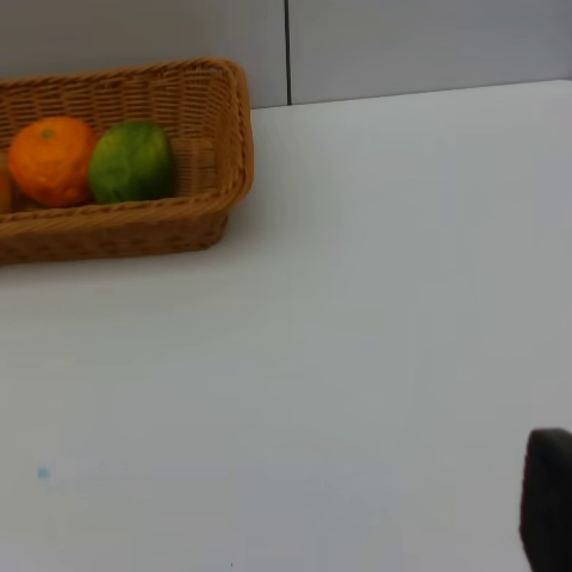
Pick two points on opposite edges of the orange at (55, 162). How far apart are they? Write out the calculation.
Real size ≈ 6.2 cm
Endpoints: (8, 162), (88, 162)
Size in pixels = 88 - 8 = 80 px
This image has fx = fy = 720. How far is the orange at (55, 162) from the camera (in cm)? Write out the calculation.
Distance = focal length * real size / size in pixels = 720 * 6.2 / 80 = 55.8 cm
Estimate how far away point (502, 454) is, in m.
0.41
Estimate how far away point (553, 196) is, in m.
0.55
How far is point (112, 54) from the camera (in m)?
0.62
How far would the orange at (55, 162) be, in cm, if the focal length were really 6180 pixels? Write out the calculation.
Distance = focal length * real size / size in pixels = 6180 * 6.2 / 80 = 478.9 cm
